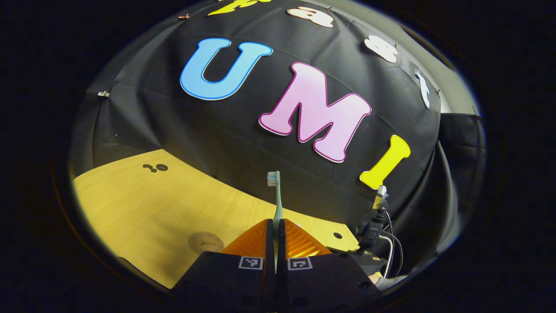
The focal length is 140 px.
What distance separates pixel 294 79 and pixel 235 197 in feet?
1.800

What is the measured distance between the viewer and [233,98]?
40.6 cm

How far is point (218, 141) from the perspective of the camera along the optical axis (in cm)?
48.5

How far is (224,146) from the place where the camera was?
19.48 inches

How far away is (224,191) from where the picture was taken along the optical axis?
0.536 meters

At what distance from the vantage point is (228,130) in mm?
462

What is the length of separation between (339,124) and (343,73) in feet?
0.753

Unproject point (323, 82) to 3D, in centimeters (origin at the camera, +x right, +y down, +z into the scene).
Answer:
(15.5, -29.7, 38.6)

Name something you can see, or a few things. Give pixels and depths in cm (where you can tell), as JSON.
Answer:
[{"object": "toothbrush", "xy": [279, 210], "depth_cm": 15.0}, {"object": "desktop", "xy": [143, 204]}, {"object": "round coaster", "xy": [205, 241], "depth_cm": 25.4}]

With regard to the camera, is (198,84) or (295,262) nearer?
(295,262)

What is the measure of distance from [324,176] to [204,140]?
0.499m

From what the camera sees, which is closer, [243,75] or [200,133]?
[243,75]

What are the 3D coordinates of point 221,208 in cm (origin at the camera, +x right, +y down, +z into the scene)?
(-19.4, 19.2, 42.4)

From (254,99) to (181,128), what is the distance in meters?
0.341

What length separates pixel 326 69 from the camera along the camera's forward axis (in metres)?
0.370

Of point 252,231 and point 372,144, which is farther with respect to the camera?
point 372,144

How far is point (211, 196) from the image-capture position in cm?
45.9

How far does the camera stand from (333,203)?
0.587 meters
